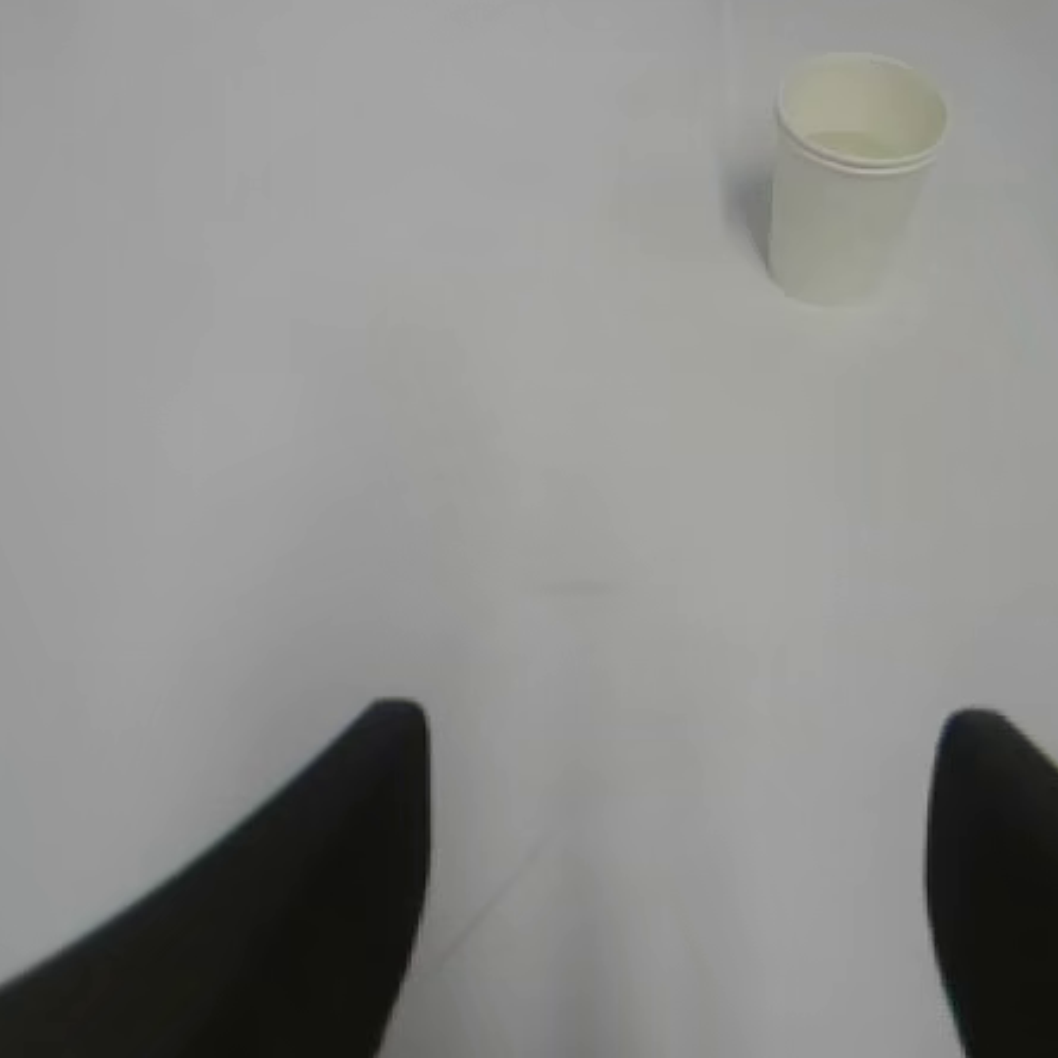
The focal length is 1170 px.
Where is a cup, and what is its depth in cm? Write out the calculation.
Location: (857, 117)
Edges: (850, 302), (864, 53)
Size in pixels = sqrt((864 - 850)^2 + (302 - 53)^2) = 249 px
Actual size: about 9.9 cm
Depth = focal length * actual size / size in pixels = 1170 * 9.9 / 249 = 46.5 cm
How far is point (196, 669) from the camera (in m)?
0.366
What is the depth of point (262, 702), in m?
0.361
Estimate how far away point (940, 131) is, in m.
0.451
